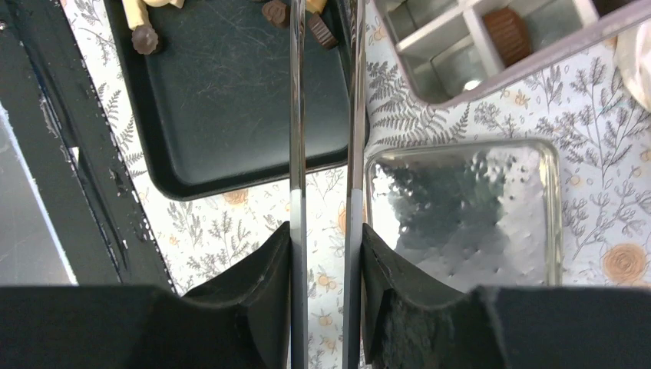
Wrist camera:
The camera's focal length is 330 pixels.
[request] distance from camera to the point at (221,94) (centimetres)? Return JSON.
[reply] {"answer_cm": 36.0}
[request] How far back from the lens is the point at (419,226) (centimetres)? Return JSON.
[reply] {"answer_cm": 34.6}
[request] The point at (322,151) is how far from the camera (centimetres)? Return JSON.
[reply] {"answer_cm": 35.3}
